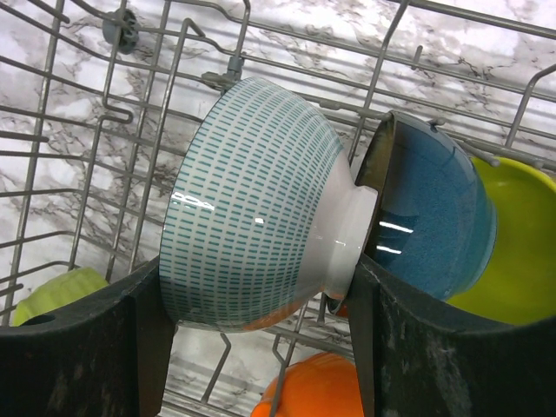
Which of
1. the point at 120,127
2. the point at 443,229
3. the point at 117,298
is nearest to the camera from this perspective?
the point at 117,298

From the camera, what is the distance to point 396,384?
78mm

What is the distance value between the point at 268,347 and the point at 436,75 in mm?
292

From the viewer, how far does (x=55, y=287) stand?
0.851 feet

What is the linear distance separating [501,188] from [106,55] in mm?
352

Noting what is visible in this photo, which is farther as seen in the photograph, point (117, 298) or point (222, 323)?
point (222, 323)

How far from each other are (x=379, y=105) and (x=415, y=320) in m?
0.26

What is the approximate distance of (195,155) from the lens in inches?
3.98

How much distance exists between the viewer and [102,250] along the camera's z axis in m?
0.34

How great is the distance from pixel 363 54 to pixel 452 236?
0.677 ft

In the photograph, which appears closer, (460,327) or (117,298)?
(460,327)

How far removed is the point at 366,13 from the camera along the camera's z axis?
29.3 centimetres

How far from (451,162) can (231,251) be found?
0.373ft

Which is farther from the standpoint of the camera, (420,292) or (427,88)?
(427,88)

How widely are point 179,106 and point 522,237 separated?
29.0 cm

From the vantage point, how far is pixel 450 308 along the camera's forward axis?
0.08 m

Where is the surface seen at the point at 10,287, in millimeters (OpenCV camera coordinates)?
(-211, 60, 263)

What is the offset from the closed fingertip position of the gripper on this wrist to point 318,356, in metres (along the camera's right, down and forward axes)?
(0.035, 0.094, 0.116)

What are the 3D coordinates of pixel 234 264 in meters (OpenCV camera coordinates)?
(-0.014, 0.016, 0.104)

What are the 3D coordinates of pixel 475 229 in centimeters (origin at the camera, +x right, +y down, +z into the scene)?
(9.2, 0.9, 16.0)

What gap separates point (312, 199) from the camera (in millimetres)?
112

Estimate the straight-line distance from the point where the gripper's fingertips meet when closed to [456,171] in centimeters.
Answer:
9.5

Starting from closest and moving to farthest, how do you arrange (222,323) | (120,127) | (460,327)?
(460,327), (222,323), (120,127)

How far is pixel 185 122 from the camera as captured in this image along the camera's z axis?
1.049 feet

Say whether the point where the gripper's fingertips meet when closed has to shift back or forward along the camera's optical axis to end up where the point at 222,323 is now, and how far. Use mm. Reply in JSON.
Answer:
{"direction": "back", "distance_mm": 33}

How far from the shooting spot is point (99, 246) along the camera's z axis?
33.7 cm

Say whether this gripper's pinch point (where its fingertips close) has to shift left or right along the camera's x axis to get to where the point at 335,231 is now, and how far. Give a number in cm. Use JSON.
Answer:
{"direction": "right", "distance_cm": 2.5}
